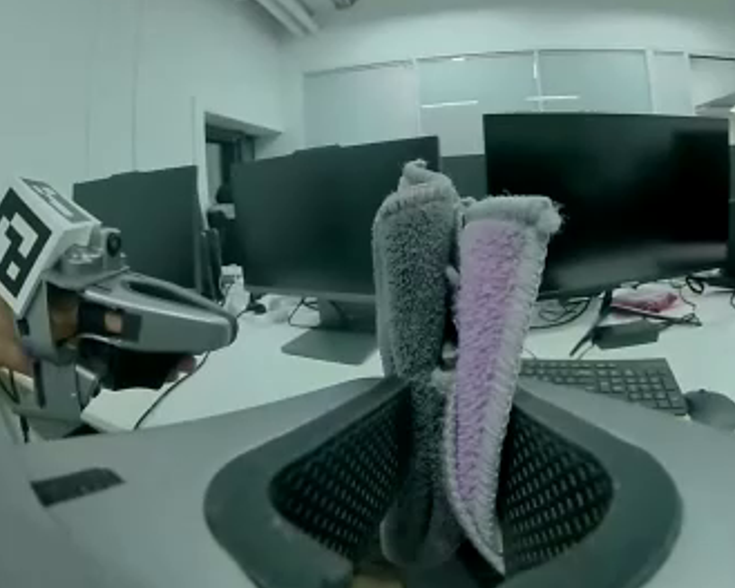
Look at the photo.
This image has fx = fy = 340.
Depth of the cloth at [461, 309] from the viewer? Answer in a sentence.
That's 3.3 inches.
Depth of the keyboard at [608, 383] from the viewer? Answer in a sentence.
That's 17.4 inches.
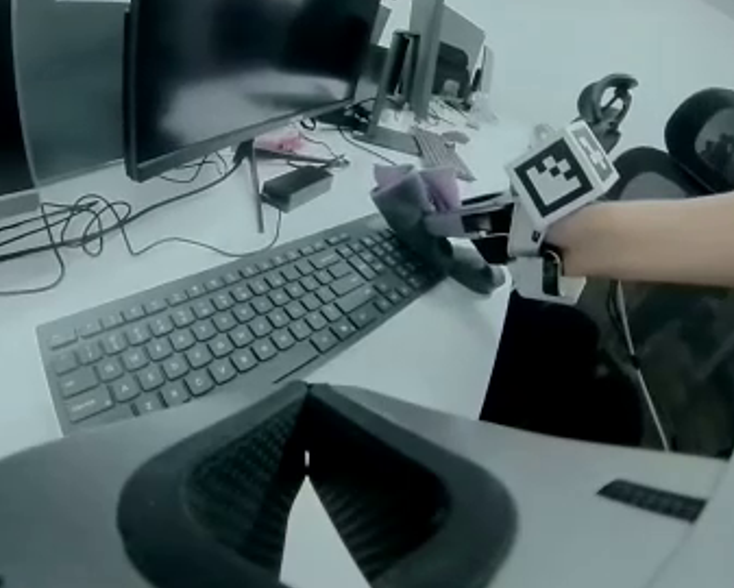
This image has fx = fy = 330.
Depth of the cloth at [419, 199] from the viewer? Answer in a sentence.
That's 14.7 inches.
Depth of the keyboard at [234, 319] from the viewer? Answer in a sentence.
That's 10.4 inches.
